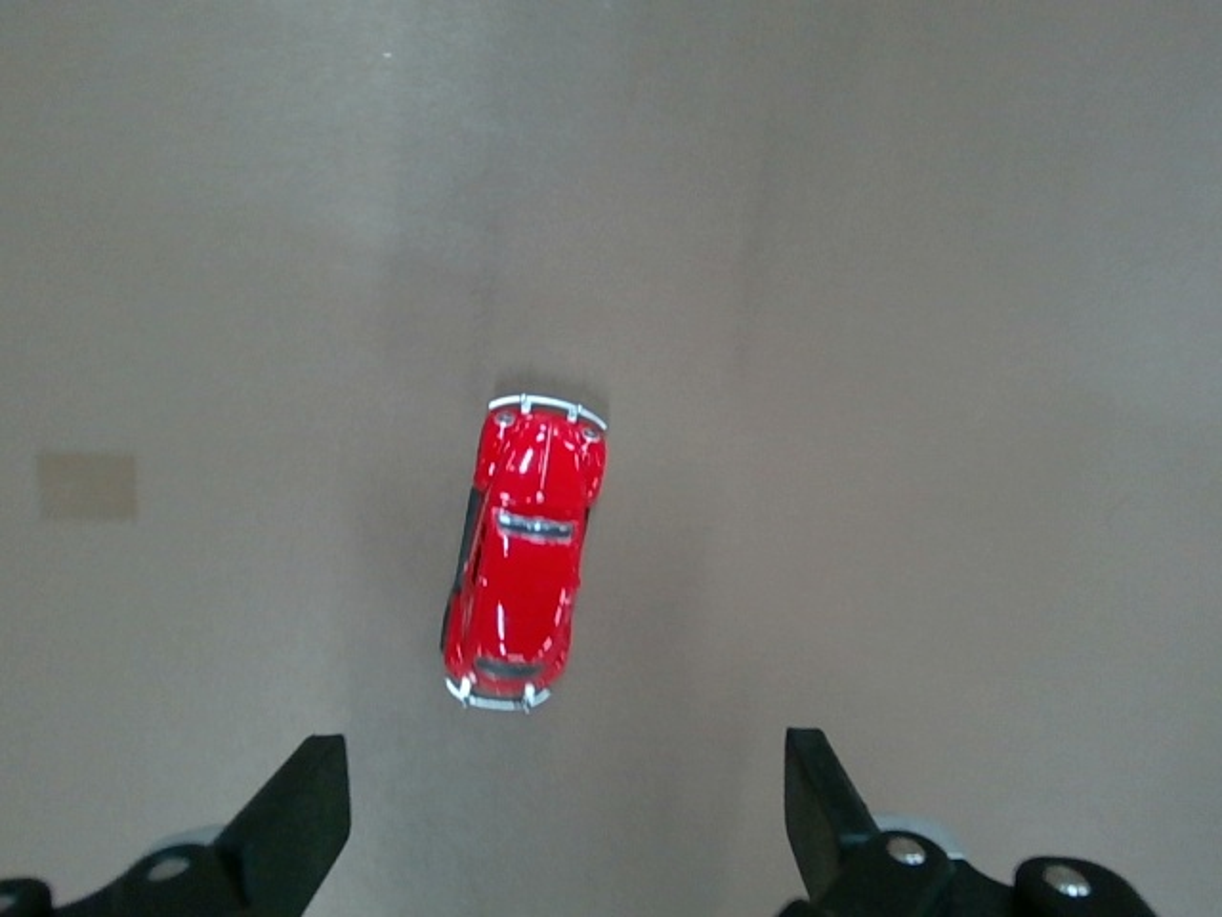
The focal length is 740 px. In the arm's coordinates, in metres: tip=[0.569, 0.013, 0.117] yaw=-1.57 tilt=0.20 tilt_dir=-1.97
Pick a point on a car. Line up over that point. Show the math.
Car: pixel (541, 459)
Spot straight below the gripper: (537, 604)
Error right in the image ≈ 0.004 m
Error up in the image ≈ 0.050 m
Image right, in the arm's axes = (cos(yaw), sin(yaw)) = (cos(-1.57), sin(-1.57)) = (0.001, -1.000)
Image up, in the arm's axes = (-sin(yaw), cos(yaw)) = (1.000, 0.001)
Move = error right * image right + error up * image up = 0.004 * (0.001, -1.000) + 0.050 * (1.000, 0.001) = (0.050, -0.004) m
Goal = tip + move = (0.569, 0.013) + (0.050, -0.004) = (0.619, 0.009) m
Length of the move = sqrt(0.050^2 + (-0.004)^2) = 0.050 m
Lined up to begin with (within 0.02 m)? 0.050 >= 0.02, so no
